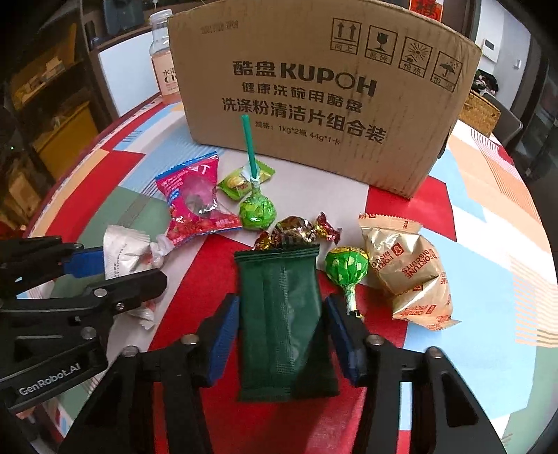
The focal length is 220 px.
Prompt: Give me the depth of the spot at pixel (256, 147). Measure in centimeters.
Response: 18.6 cm from the camera.

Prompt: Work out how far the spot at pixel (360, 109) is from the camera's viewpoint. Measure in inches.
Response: Roughly 4.7 in.

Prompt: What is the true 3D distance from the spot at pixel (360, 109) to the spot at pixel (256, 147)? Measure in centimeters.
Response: Approximately 10.2 cm.

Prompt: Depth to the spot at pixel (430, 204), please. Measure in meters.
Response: 0.170 m from the camera.

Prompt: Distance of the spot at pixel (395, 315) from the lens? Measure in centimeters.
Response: 9.0 cm.

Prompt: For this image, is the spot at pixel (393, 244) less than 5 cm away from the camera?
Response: no

